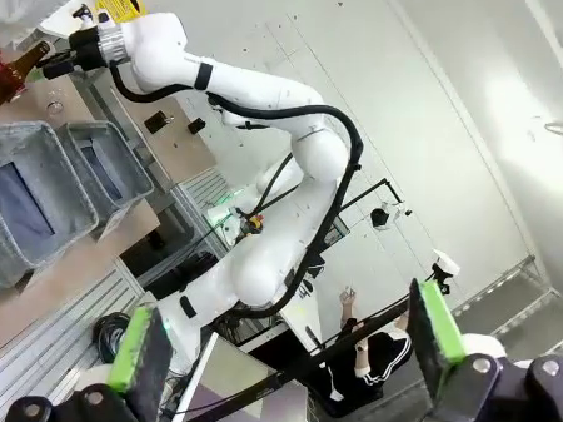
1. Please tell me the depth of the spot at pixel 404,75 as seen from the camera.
Around 3.21 m.
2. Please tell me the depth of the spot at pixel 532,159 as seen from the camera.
Around 2.76 m.
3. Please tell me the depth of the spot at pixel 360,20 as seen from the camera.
Around 3.13 m.
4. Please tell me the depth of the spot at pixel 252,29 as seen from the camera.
Around 3.07 m.
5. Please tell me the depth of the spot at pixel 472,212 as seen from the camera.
Around 3.38 m.
